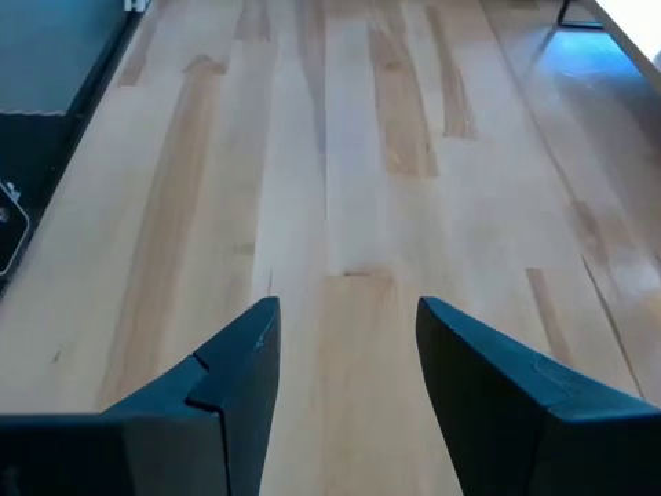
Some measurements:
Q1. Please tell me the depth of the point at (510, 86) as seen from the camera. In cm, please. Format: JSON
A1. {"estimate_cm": 42.8}

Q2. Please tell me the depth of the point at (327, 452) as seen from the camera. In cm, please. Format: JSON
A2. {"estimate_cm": 21.6}

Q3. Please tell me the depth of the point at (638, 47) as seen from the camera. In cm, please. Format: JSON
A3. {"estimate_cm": 39.9}

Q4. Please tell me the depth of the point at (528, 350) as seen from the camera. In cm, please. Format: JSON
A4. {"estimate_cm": 7.8}

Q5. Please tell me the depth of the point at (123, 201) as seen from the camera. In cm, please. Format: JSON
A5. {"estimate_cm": 29.8}

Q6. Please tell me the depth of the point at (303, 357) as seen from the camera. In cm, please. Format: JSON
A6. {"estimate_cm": 24.4}

